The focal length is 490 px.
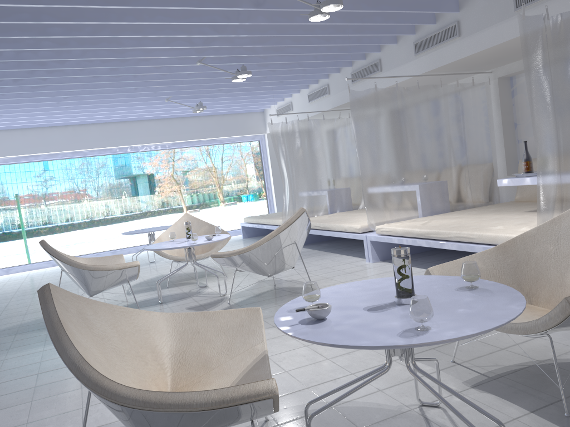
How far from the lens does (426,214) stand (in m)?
5.57

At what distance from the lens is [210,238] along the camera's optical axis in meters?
4.56

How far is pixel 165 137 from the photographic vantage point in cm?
939

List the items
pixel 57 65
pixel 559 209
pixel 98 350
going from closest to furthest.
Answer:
pixel 98 350 < pixel 559 209 < pixel 57 65

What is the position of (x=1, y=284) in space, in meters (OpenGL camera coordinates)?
(-4.20, -1.06, -7.32)

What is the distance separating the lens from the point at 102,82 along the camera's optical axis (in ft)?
19.6

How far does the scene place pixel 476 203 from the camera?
5.86 m

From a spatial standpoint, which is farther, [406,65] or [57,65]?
[406,65]

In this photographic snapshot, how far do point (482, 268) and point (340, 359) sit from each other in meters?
0.89

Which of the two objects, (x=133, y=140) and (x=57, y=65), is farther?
(x=133, y=140)

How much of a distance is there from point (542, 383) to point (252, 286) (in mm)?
3109

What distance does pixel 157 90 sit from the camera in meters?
6.91

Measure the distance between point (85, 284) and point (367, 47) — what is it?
4327 mm

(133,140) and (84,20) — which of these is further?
(133,140)

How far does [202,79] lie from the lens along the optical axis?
6.80 metres

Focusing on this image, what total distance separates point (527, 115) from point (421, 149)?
1428mm

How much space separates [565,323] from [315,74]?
624 centimetres

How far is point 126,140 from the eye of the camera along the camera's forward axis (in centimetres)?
912

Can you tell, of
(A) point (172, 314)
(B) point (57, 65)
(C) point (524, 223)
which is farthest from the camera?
(B) point (57, 65)

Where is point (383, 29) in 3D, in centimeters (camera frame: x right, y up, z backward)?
(109, 204, -546)

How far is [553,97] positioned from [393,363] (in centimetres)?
206

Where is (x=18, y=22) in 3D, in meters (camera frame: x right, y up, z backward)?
(-2.04, 1.46, -3.77)

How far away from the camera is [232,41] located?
515cm
